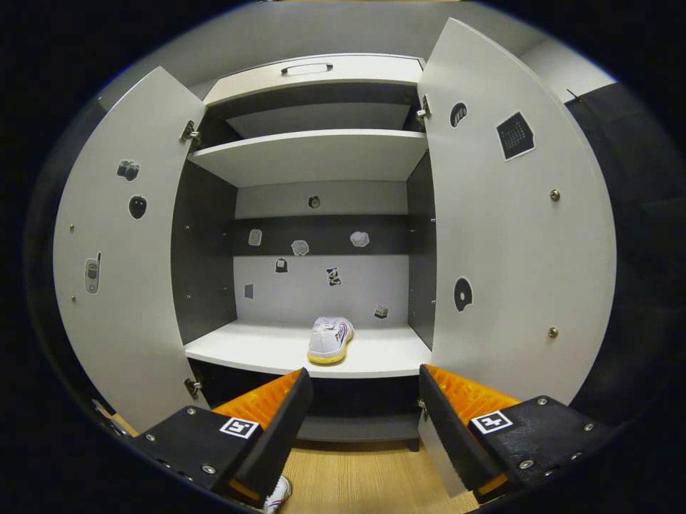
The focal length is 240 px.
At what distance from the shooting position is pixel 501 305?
0.153 metres

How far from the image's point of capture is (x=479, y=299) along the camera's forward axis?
0.191 metres

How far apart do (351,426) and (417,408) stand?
0.163 metres

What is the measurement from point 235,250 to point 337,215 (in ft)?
1.026

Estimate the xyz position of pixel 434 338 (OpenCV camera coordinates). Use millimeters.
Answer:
(132, 136, 297)

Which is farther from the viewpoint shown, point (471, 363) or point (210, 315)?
point (210, 315)

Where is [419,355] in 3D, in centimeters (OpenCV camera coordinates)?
(13.4, 20.2, 35.8)

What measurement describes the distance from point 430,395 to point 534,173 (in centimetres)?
18.1

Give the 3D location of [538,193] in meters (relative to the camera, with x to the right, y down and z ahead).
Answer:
(0.130, -0.050, 0.106)

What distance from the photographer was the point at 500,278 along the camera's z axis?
0.158 metres

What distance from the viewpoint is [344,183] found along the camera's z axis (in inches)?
23.54

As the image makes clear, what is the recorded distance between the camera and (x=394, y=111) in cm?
44.8

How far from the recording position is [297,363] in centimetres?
34.7

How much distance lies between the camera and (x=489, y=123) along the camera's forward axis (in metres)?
0.141

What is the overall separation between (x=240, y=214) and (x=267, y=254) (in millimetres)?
162

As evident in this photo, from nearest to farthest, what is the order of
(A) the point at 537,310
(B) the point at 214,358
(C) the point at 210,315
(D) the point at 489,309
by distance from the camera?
(A) the point at 537,310, (D) the point at 489,309, (B) the point at 214,358, (C) the point at 210,315

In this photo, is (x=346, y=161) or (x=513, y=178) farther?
(x=346, y=161)

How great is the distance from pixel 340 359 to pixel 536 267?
0.345m

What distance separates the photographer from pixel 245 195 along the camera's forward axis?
0.611 meters

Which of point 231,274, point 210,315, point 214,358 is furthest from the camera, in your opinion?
point 231,274

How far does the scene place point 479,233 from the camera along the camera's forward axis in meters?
0.194

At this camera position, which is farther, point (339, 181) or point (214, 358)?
point (339, 181)

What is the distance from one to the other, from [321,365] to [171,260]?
1.138ft
